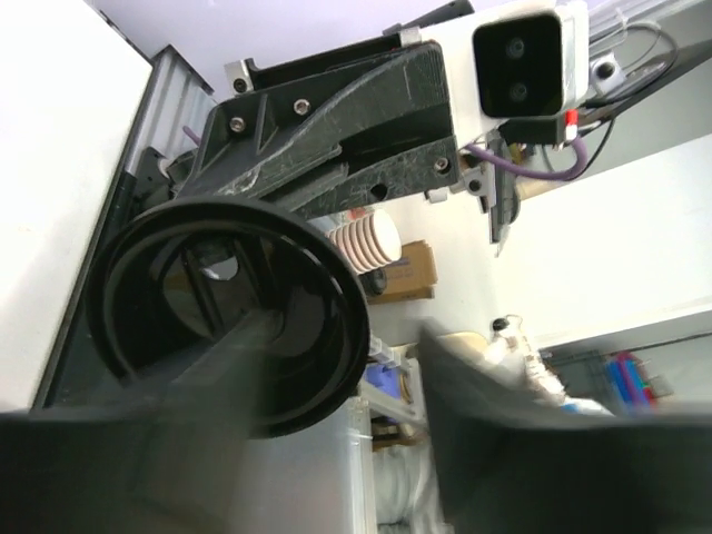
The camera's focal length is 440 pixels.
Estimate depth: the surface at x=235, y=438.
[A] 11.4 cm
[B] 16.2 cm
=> A
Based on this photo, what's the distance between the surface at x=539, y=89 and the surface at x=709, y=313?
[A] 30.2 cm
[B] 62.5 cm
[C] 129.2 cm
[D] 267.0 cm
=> D
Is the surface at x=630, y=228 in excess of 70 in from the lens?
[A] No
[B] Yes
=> B
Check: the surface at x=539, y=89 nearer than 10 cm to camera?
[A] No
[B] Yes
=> A
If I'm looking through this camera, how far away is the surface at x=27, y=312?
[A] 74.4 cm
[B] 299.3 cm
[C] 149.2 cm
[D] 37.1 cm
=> D
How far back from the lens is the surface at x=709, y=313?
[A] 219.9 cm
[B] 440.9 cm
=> A
